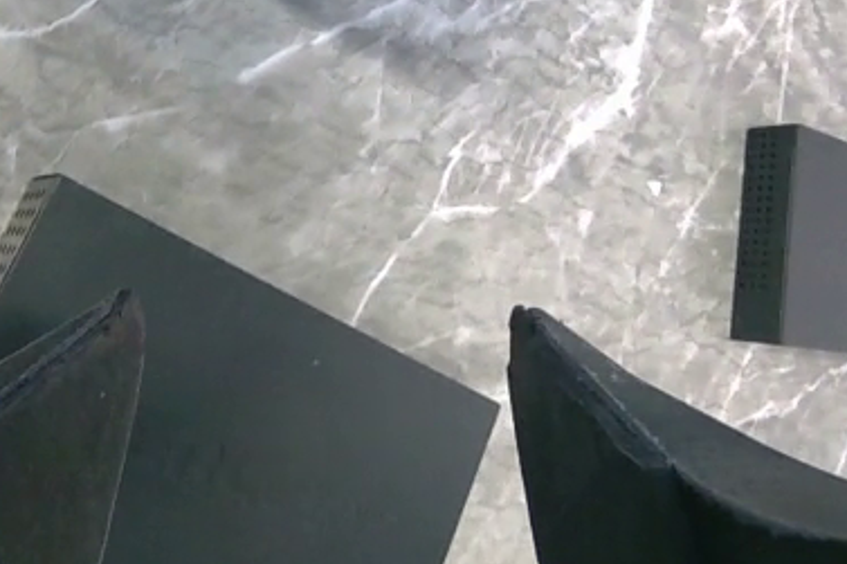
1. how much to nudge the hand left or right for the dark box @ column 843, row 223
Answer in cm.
Right by 23.2 cm.
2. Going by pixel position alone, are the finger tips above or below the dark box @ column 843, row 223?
Below.
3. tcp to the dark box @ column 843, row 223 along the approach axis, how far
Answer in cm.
18.1 cm.
